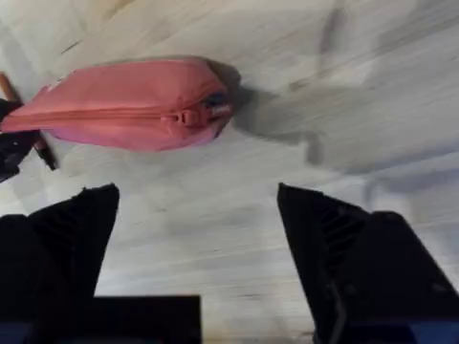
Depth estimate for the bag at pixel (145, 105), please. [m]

0.273

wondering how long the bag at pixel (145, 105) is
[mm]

211

